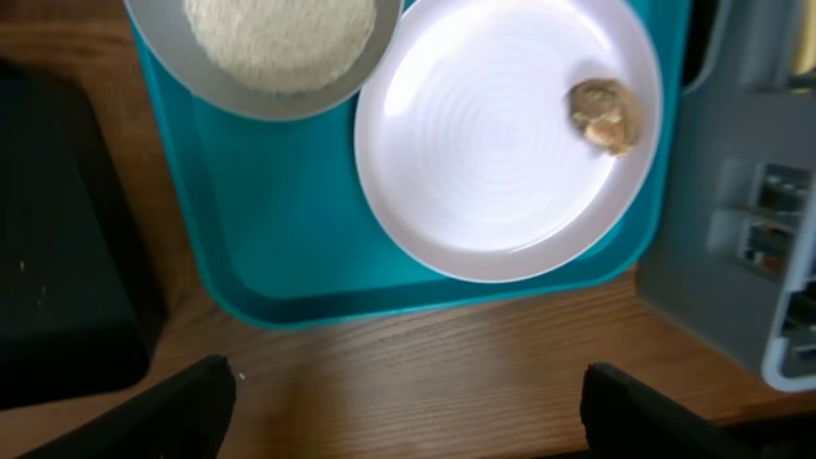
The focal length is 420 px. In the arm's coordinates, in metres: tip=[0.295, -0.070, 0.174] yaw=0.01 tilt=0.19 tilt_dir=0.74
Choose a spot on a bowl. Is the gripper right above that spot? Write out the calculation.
Bowl: pixel (182, 55)
Going straight down, the gripper lands at: (369, 201)
Gap right in the picture ≈ -0.088 m
Gap up in the picture ≈ 0.078 m
Picture right, in the arm's axes = (cos(yaw), sin(yaw)) = (cos(0.01), sin(0.01)) = (1.000, 0.010)
Picture up, in the arm's axes = (-sin(yaw), cos(yaw)) = (-0.010, 1.000)
Move = gap right × picture right + gap up × picture up = -0.088 × (1.000, 0.010) + 0.078 × (-0.010, 1.000) = (-0.089, 0.077) m
Target = tip + move = (0.295, -0.070) + (-0.089, 0.077) = (0.206, 0.007) m
Length of the move = √((-0.089)² + 0.077²) = 0.118 m
Lined up (within 0.02 m)? 0.118 ≥ 0.02, so no
